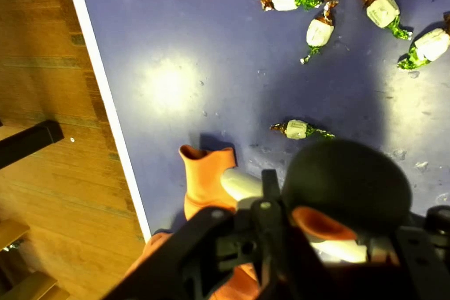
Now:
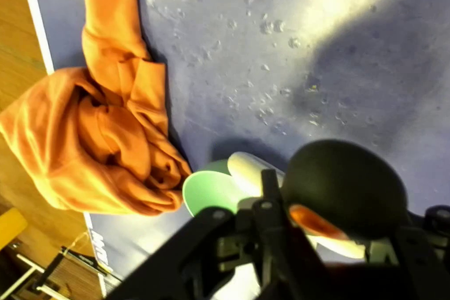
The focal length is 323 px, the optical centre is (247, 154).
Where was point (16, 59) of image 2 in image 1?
[92, 210]
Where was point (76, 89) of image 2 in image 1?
hidden
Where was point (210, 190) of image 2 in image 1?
out of view
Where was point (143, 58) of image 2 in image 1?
hidden
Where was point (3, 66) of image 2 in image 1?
[81, 219]
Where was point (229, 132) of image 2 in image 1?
hidden
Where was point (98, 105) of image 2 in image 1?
hidden
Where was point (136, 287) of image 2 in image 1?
on the gripper
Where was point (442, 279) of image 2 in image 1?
on the gripper
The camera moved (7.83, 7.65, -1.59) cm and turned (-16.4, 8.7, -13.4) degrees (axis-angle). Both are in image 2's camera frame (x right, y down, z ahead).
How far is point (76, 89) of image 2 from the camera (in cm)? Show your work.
In image 1: hidden, so can't triangulate
Depth ≈ 49.0 cm
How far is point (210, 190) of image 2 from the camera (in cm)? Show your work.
In image 1: out of view, so can't triangulate
Depth ≈ 54.1 cm
